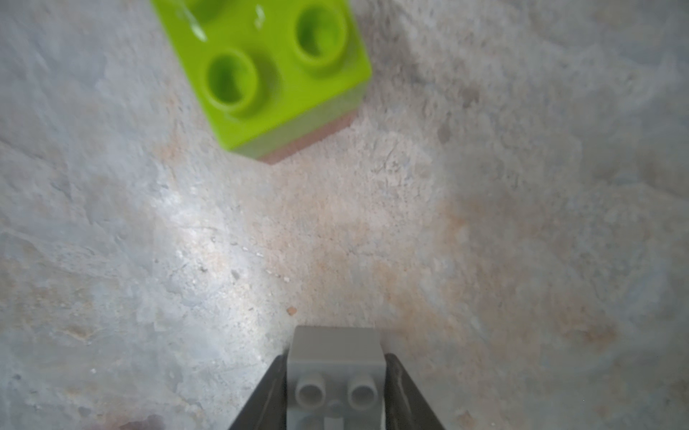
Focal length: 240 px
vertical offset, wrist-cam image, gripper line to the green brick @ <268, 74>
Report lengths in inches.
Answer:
3.6 in up.
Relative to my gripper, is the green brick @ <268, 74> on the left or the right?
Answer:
Left.
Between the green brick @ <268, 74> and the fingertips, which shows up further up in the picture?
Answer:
The green brick @ <268, 74>.
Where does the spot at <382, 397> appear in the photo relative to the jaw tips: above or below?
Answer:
Below.
